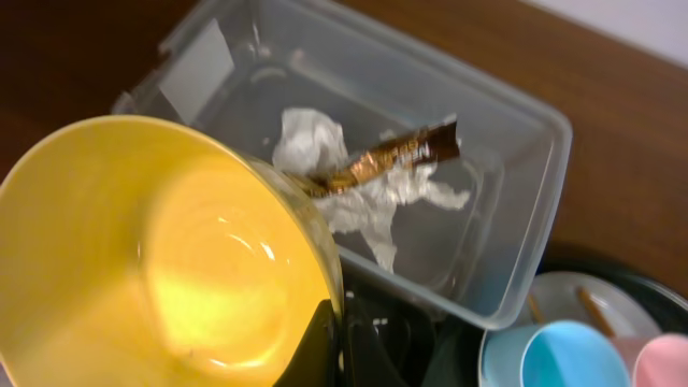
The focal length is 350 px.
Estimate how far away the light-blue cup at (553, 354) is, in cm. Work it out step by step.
Physical size ~ 9.7 cm
Edge pixels: (484, 354), (618, 354)
Apparent size = 618 - 484 = 134 px
Depth = focal length * physical size / apparent size = 350 * 9.7 / 134 = 25.3 cm
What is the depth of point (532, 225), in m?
0.262
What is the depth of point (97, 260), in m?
0.134
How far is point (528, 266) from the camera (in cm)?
24.4
